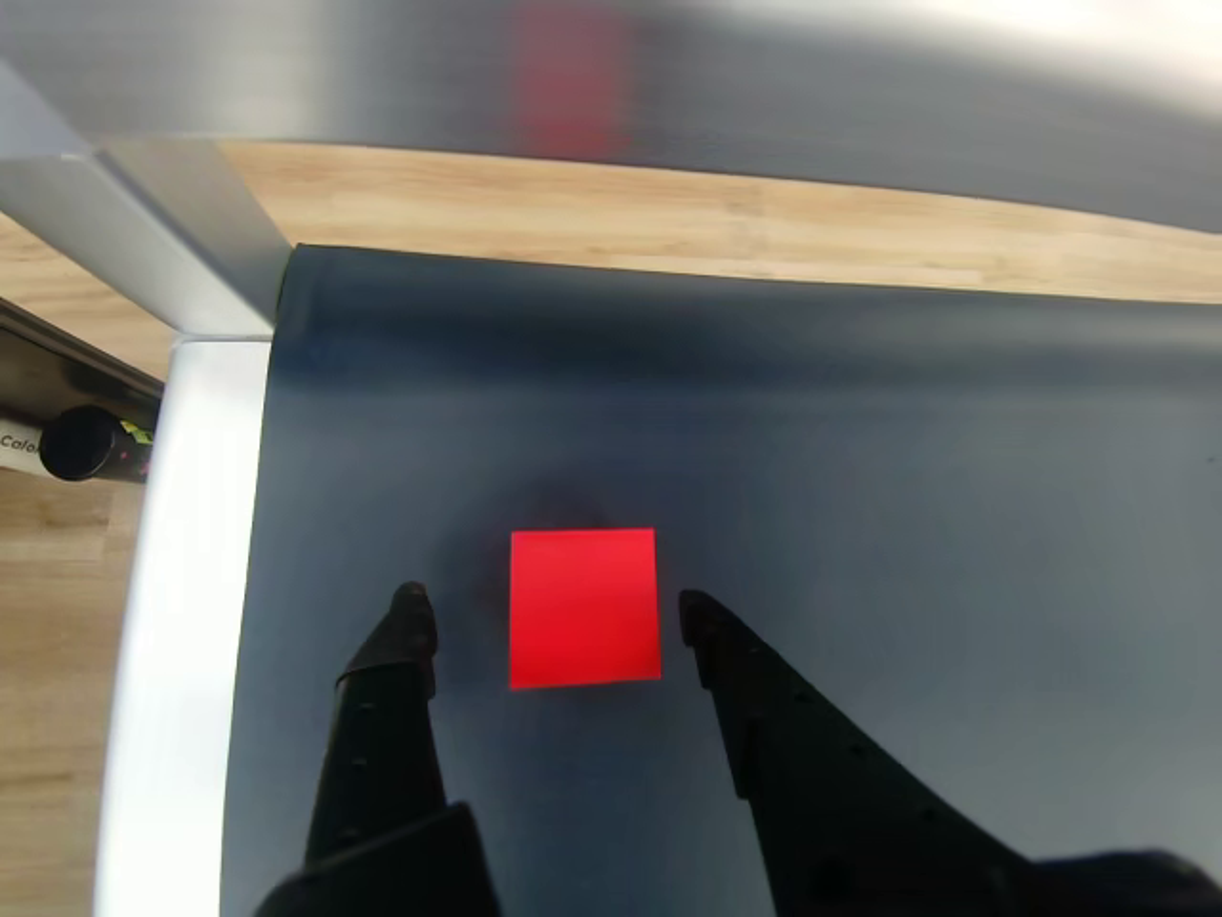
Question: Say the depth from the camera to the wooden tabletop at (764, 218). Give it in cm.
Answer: 109.8

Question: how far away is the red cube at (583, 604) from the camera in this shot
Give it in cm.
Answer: 9.4

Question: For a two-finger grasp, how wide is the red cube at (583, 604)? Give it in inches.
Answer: 1.2

